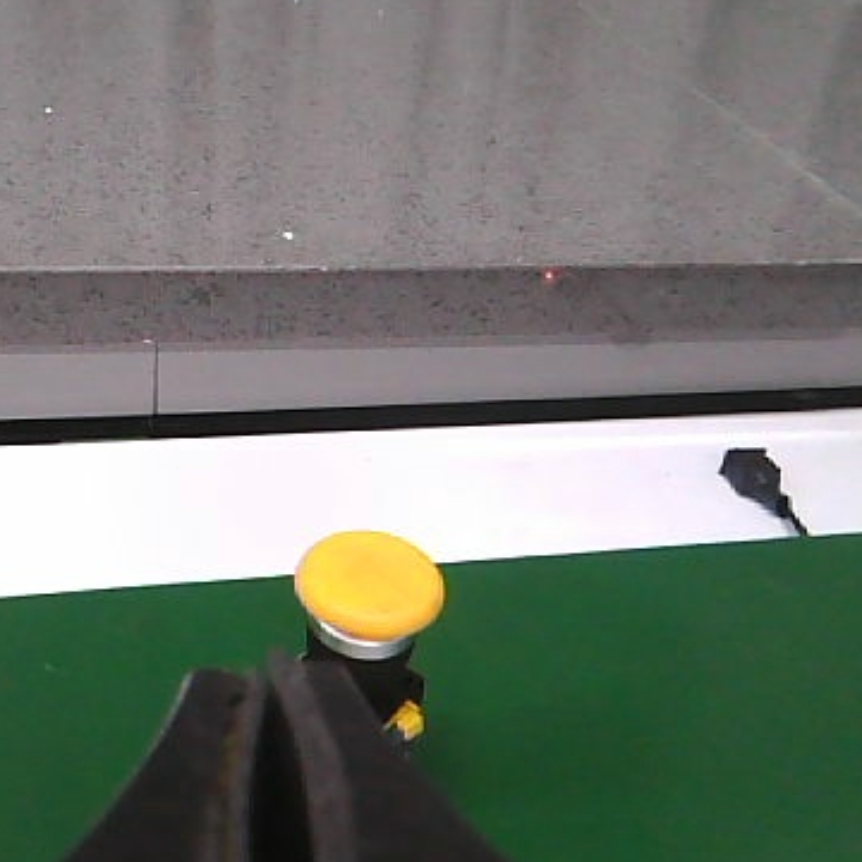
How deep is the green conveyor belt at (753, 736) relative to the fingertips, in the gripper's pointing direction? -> 21.9 cm
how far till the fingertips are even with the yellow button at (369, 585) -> 18.6 cm
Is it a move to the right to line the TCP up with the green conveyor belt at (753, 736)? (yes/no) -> Yes
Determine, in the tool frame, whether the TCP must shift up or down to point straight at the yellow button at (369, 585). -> Down
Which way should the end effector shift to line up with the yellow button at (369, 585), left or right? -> Right
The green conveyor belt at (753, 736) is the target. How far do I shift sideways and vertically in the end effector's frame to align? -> Right 15.8 cm / down 13.3 cm
